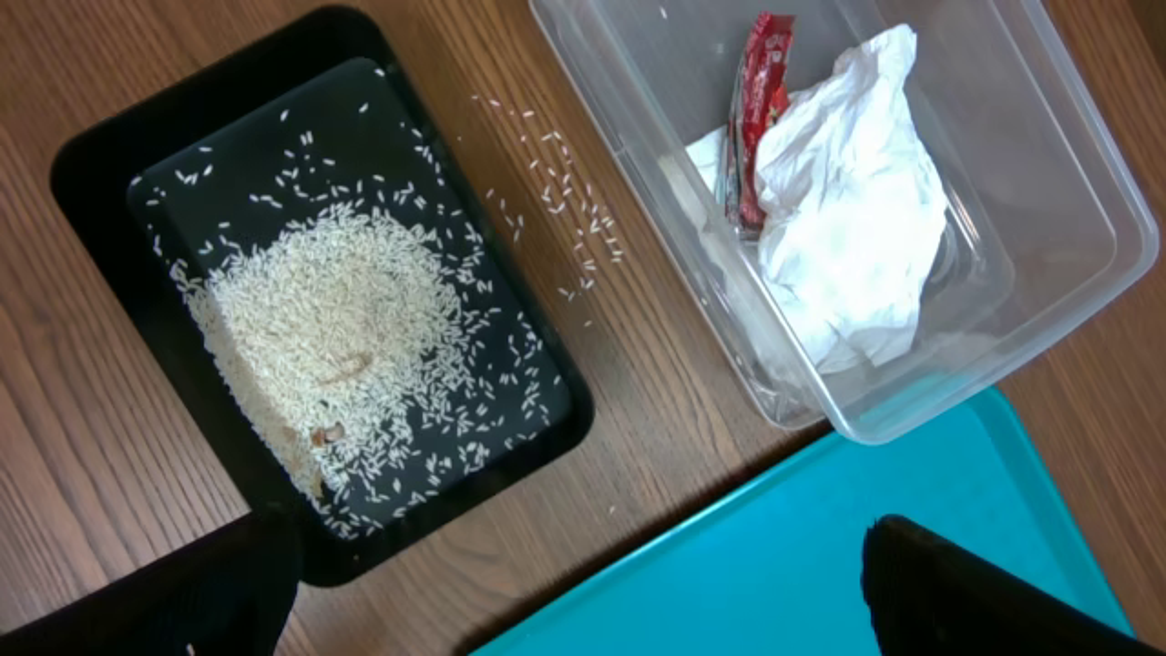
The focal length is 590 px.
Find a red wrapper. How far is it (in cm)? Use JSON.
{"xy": [756, 110], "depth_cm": 34.1}
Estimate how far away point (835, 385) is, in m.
0.349
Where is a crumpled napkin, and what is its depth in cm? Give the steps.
Pixel: (857, 217)
Edges: (823, 82), (878, 365)
Size in the image = √((878 - 823)² + (365 - 82)²) = 288 px
Real size ≈ 16.6 cm
Distance = focal length · real size / size in the image = 590 · 16.6 / 288 = 34.0 cm
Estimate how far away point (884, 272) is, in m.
0.338
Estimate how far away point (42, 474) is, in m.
0.329
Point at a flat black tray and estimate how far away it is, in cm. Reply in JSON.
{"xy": [110, 155], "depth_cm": 32.1}
